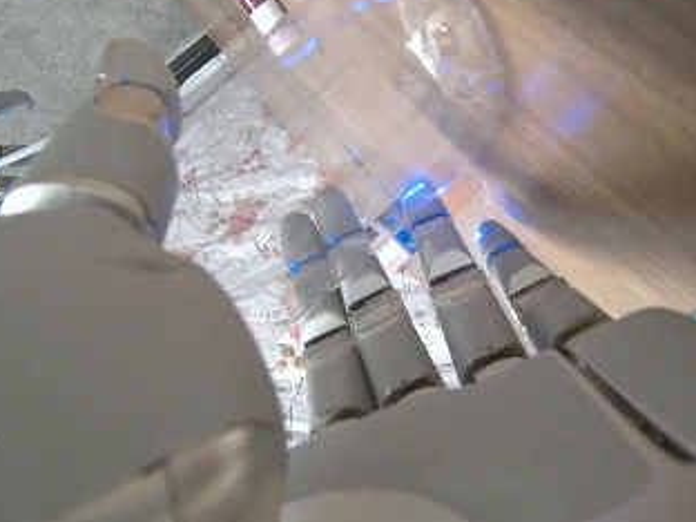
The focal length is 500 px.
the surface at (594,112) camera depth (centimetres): 11.3
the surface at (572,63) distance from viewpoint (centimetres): 10.9
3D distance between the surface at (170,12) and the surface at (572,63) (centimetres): 99.3
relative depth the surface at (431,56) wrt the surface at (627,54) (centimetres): 3.4
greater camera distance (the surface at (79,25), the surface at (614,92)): surface at (79,25)
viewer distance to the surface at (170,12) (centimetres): 95.6
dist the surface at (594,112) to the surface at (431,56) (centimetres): 4.2
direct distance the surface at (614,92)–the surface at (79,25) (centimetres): 98.5
